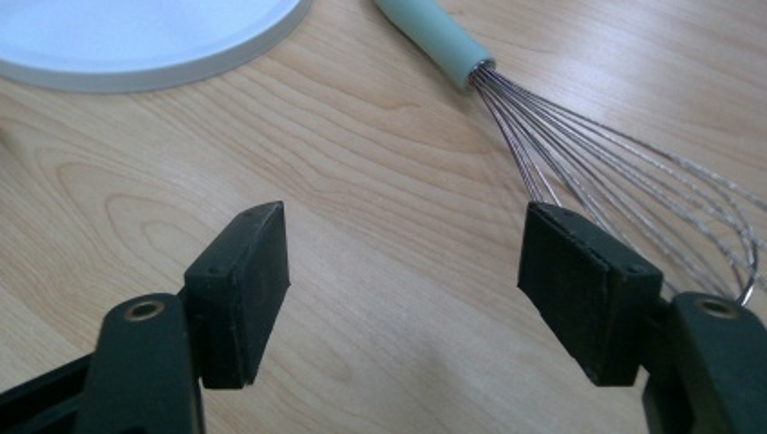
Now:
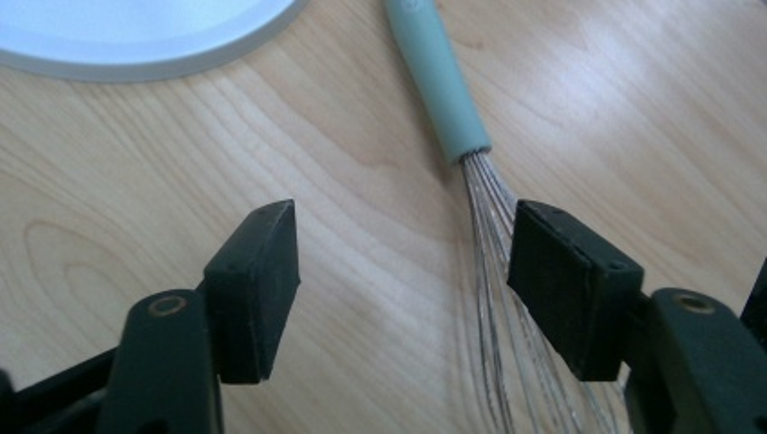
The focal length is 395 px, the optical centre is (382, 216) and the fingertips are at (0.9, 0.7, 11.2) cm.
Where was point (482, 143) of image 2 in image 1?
[484, 57]
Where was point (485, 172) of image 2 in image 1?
[500, 82]
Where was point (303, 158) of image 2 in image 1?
[332, 113]
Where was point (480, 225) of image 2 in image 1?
[510, 135]
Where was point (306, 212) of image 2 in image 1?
[344, 150]
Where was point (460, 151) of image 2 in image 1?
[465, 70]
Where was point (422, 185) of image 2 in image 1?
[444, 115]
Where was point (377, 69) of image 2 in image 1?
[378, 42]
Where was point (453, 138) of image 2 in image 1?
[455, 61]
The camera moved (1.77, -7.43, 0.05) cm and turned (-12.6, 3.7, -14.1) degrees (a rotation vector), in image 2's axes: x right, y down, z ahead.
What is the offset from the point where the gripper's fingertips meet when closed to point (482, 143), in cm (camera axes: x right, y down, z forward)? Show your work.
Same point in image 1: (484, 57)
Lens distortion: small
Without the rotation = (484, 57) rotated by (12.6, -3.7, 14.1) degrees = (518, -19)
Parallax in y = -19 - 143 = -162 px
Pixels from centre = -19 - 216 = -235 px
Depth = (focal length * move down - pixels from centre * move ahead) / parallax = (395 * (-7.43) - (-235) * 0.05) / (-162) = (-2934.85 - (-11.75)) / (-162) = -2923.1 / (-162) = 18.0 cm
Right of the camera = (x - centre x) * depth / focal length = (482 - 382) * 18.0 / 395 = 4.6 cm
Down from the camera = (y - centre y) * depth / focal length = (143 - 216) * 18.0 / 395 = -3.3 cm
From the fingertips = (right, down, depth) - fingertips = (4.6, -3.3, 18.0) - (0.9, 0.7, 11.2) = (3.7, -4.0, 6.8) cm
Between the fingers? no
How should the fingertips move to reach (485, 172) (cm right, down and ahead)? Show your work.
Same point in image 1: (500, 82)
Lens distortion: small
Without the rotation = (500, 82) rotated by (12.6, -3.7, 14.1) degrees = (525, 15)
Parallax in y = 15 - 172 = -157 px
Pixels from centre = 15 - 216 = -201 px
Depth = (focal length * move down - pixels from centre * move ahead) / parallax = (395 * (-7.43) - (-201) * 0.05) / (-157) = (-2934.85 - (-10.05)) / (-157) = -2924.8 / (-157) = 18.6 cm
Right of the camera = (x - centre x) * depth / focal length = (485 - 382) * 18.6 / 395 = 4.9 cm
Down from the camera = (y - centre y) * depth / focal length = (172 - 216) * 18.6 / 395 = -2.1 cm
From the fingertips = (right, down, depth) - fingertips = (4.9, -2.1, 18.6) - (0.9, 0.7, 11.2) = (4.0, -2.8, 7.4) cm
Between the fingers? no
